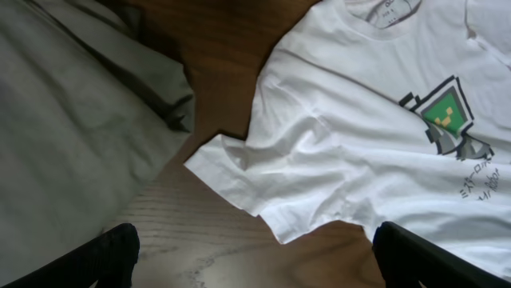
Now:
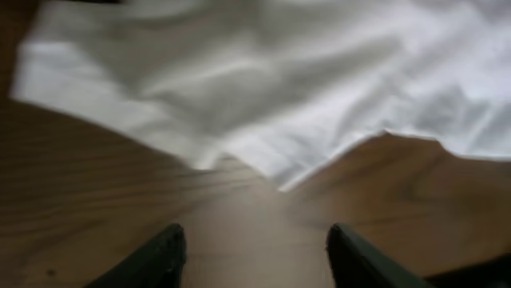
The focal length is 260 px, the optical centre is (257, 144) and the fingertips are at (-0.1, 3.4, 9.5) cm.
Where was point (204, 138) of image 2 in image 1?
[254, 202]
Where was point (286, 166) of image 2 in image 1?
[288, 229]
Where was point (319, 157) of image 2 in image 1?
[305, 228]
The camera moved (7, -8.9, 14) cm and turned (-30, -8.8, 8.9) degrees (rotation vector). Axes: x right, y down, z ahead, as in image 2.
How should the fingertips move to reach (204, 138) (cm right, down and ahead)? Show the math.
Match in image 1: (254, 202)
Lens distortion: small
Without the rotation = (254, 202) rotated by (30, 8.8, -8.9) degrees = (294, 59)
Parallax in x = 294 - 204 = 90 px
Pixels from centre = 294 - 257 = 37 px
Depth = (focal length · move right - pixels from centre · move ahead) / parallax = (260 · 7 - 37 · 14) / 90 = (1820 - 518) / 90 = 1302 / 90 = 14.5 cm
Right of the camera = (x - centre x) · depth / focal length = (204 - 257) · 14.5 / 260 = -3.0 cm
Down from the camera = (y - centre y) · depth / focal length = (138 - 144) · 14.5 / 260 = -0.3 cm
Offset = (right, down, depth) - fingertips = (-3.0, -0.3, 14.5) - (-0.1, 3.4, 9.5) = (-2.9, -3.7, 5.0) cm
Would the fingertips close on that exact spot? no
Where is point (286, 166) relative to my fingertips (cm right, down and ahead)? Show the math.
Match in image 1: (288, 229)
Lens distortion: small
Without the rotation = (288, 229) rotated by (30, 8.8, -8.9) degrees = (331, 81)
Parallax in y = 81 - 166 = -85 px
Pixels from centre = 81 - 144 = -63 px
Depth = (focal length · move down - pixels from centre · move ahead) / parallax = (260 · (-8.9) - (-63) · 14) / (-85) = (-2314 - (-882)) / (-85) = -1432 / (-85) = 16.8 cm
Right of the camera = (x - centre x) · depth / focal length = (286 - 257) · 16.8 / 260 = 1.9 cm
Down from the camera = (y - centre y) · depth / focal length = (166 - 144) · 16.8 / 260 = 1.4 cm
Offset = (right, down, depth) - fingertips = (1.9, 1.4, 16.8) - (-0.1, 3.4, 9.5) = (2.0, -2.0, 7.3) cm
Would the fingertips close on that exact spot? no
